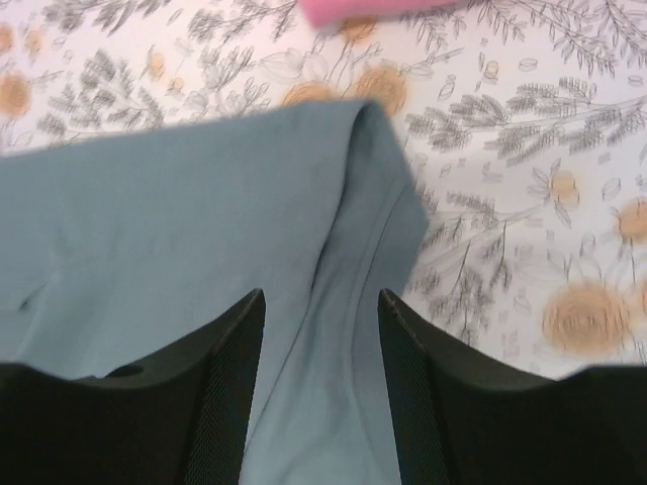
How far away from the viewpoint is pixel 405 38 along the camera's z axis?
0.206m

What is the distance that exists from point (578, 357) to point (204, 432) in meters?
0.205

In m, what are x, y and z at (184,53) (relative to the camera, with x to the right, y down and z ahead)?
(-0.085, -0.118, 0.240)

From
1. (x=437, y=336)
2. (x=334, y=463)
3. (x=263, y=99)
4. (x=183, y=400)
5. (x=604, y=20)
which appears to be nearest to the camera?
(x=183, y=400)

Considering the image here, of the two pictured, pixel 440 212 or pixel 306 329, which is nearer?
pixel 440 212

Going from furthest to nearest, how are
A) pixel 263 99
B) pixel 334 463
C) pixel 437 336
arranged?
1. pixel 334 463
2. pixel 263 99
3. pixel 437 336

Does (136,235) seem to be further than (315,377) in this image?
Yes

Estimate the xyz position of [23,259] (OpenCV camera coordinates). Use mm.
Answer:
(-228, 9, 299)

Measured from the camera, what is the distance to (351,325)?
0.236 meters

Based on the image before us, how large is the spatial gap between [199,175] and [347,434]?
188 millimetres

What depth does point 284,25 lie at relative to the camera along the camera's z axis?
0.726 ft

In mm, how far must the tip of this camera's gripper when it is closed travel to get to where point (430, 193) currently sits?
100

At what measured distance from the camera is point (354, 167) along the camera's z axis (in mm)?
222

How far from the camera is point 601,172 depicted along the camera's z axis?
19.2cm

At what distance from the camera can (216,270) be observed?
25.6 cm

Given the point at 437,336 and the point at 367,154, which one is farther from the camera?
the point at 367,154

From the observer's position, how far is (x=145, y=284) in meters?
0.272

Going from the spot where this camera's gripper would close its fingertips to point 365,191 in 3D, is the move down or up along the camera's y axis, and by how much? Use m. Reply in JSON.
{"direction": "up", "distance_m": 0.050}

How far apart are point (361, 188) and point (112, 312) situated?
0.199m

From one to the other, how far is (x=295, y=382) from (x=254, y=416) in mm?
41

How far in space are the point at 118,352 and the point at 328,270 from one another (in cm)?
17.2

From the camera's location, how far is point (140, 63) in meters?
0.249

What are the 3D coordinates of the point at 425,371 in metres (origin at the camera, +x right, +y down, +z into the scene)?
(0.020, 0.025, 0.078)

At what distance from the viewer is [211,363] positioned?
0.081 meters

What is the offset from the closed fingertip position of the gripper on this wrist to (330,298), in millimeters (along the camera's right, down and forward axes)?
(5, 12, 89)

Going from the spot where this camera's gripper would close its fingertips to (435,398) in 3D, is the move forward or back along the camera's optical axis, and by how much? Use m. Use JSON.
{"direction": "back", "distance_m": 0.078}

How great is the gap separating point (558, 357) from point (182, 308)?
8.98 inches
